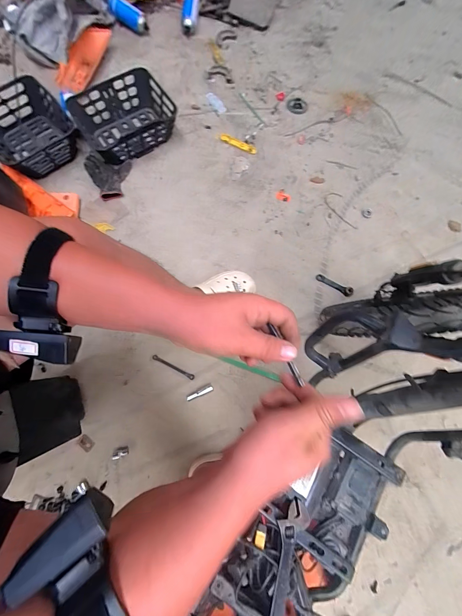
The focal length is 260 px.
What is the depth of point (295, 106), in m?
1.052
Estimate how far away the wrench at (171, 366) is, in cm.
77.9
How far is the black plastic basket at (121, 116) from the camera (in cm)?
93.5
